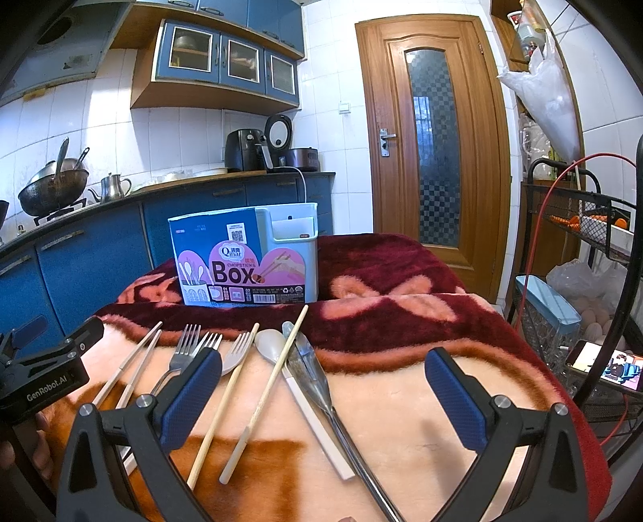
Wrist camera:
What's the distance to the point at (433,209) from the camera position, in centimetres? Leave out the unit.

132.6

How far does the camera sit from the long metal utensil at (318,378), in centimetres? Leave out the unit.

16.9

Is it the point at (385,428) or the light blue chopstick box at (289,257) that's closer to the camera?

point at (385,428)

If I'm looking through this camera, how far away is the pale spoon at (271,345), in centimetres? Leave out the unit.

20.1

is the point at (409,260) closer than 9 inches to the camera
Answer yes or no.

No.

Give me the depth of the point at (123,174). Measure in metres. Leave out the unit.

0.828

